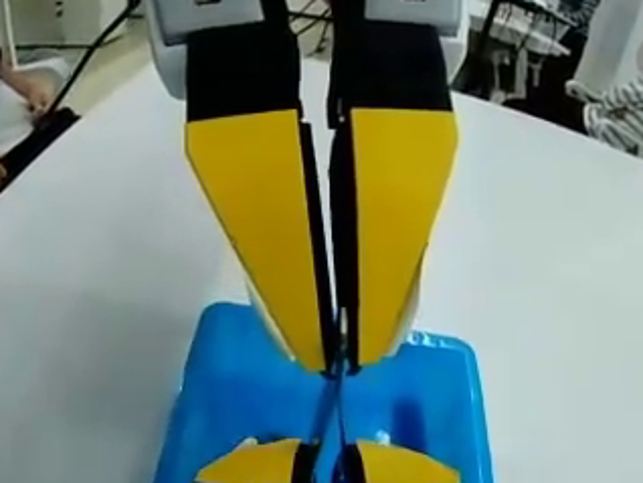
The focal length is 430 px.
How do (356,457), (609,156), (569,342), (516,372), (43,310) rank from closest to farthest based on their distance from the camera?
1. (356,457)
2. (43,310)
3. (516,372)
4. (569,342)
5. (609,156)

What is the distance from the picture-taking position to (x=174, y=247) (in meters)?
0.27

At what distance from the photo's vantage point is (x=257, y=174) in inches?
2.87

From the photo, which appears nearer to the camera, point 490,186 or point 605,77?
point 490,186

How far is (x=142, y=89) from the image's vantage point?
17.99 inches

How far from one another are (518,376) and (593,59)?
434.8 cm

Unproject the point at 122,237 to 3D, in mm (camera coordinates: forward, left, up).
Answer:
(272, 137, 3)

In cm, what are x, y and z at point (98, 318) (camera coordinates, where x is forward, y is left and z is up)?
(22.0, 12.9, -4.3)

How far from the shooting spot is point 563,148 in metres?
0.56

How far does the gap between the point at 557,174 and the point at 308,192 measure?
509 mm

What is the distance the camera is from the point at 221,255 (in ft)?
0.91

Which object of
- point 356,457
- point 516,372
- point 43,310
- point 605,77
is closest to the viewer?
point 356,457

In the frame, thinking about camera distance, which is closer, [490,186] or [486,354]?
[486,354]

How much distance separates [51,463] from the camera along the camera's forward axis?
0.15 meters

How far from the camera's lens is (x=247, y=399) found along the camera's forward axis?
0.20 metres

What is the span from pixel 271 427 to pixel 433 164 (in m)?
0.16

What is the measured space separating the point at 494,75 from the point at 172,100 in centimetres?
212.5

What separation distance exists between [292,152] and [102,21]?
3458 millimetres

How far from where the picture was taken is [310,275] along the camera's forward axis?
2.87 inches

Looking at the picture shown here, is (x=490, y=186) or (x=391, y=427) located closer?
(x=391, y=427)

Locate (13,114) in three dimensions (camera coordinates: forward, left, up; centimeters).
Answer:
(67.0, 62.1, 25.9)

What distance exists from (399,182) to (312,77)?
0.53 metres

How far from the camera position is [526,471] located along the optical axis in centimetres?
18.9
